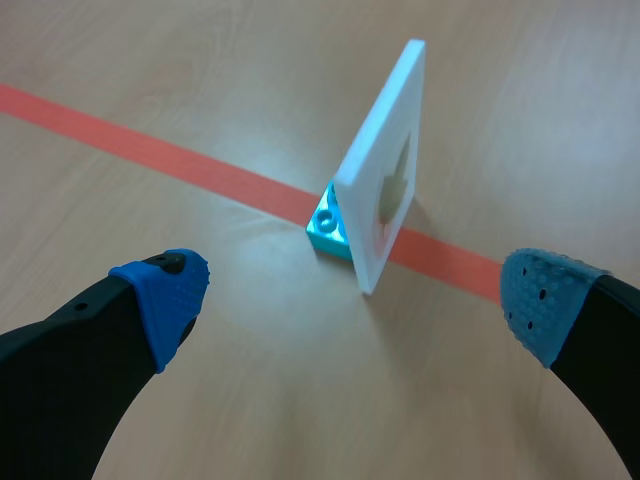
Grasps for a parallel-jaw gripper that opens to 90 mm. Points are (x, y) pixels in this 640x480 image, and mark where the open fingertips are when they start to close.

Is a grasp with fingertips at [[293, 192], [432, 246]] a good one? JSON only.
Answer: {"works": true}

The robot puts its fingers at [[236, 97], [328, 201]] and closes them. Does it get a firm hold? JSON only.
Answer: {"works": false, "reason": "finger_hits_object"}

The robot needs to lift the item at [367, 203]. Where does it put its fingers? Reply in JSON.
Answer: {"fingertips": [[342, 155], [425, 182]]}

